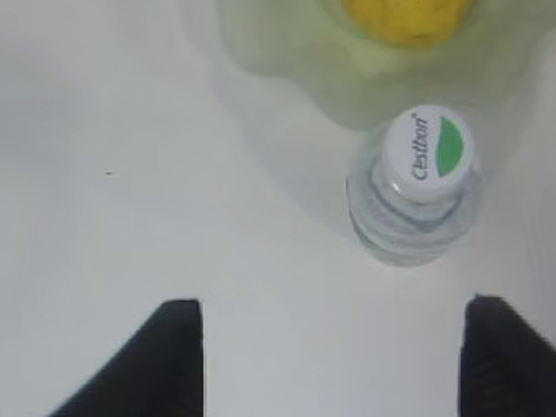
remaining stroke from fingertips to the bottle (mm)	155
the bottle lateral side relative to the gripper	right
